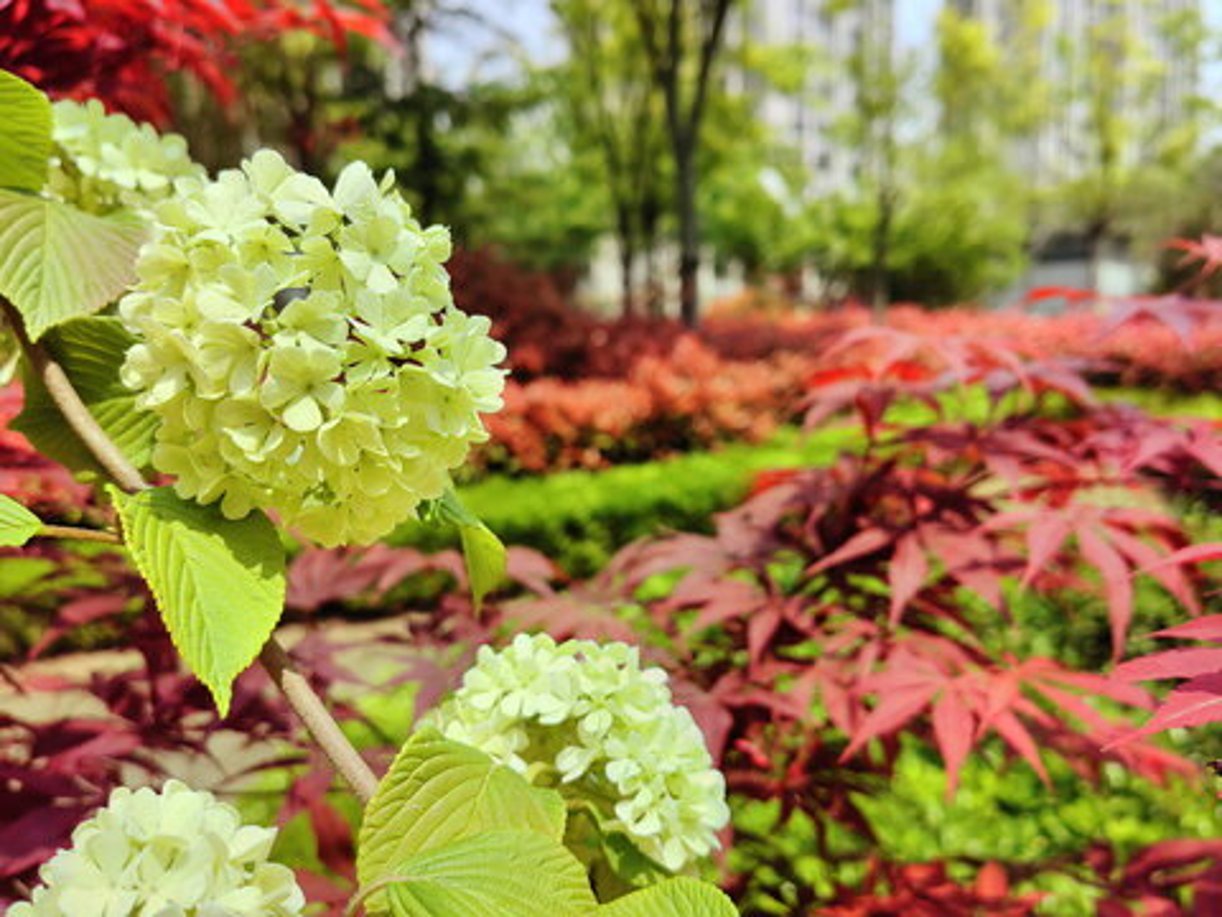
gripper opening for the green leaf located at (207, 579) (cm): 3.8
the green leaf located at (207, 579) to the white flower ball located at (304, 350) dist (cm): 6.9
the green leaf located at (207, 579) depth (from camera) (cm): 35.8
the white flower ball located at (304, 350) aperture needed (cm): 11.2
